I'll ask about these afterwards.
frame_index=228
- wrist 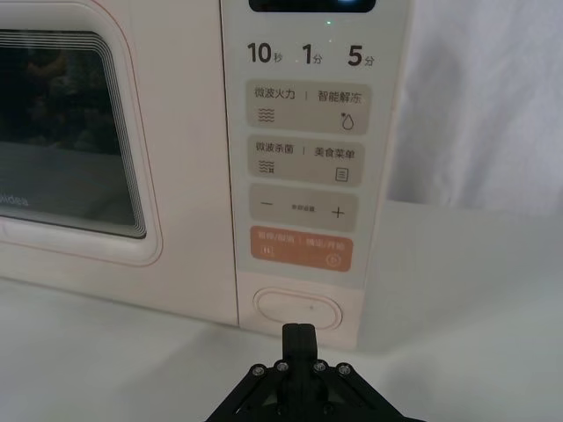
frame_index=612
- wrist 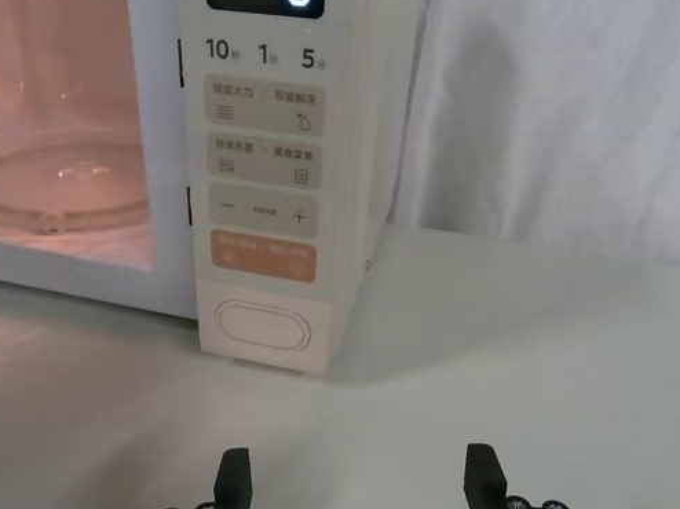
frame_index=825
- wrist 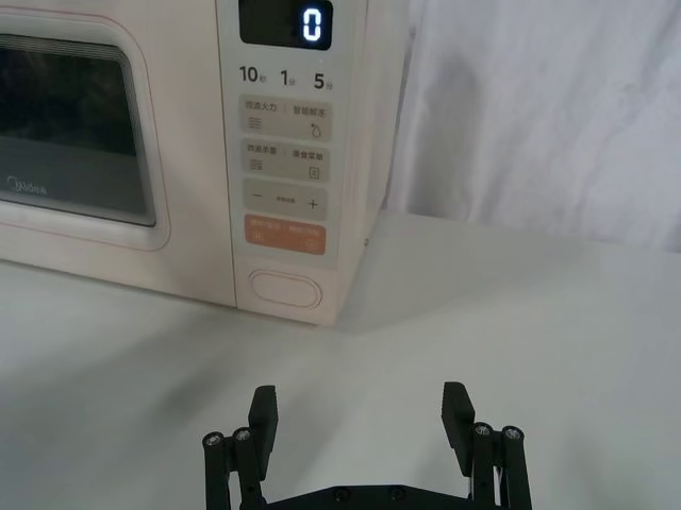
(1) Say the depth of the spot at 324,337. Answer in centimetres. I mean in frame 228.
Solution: 22.8 cm.
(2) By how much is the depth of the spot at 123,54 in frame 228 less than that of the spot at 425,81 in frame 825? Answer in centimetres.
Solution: 36.9 cm.
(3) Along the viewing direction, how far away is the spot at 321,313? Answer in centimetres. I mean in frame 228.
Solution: 21.8 cm.
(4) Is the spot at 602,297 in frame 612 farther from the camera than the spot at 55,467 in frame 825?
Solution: Yes.
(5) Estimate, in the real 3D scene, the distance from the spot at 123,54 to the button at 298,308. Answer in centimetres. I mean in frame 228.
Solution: 17.3 cm.
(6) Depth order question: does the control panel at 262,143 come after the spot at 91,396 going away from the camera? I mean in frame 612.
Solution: No.
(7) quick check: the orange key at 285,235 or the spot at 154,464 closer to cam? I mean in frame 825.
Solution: The spot at 154,464.
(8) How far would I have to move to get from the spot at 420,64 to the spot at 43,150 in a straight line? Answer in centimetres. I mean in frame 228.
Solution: 42.8 cm.
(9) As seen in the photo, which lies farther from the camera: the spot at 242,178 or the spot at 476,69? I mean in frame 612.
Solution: The spot at 476,69.
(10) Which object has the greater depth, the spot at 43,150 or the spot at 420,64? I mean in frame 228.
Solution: The spot at 420,64.
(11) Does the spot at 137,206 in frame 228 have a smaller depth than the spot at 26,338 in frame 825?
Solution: Yes.
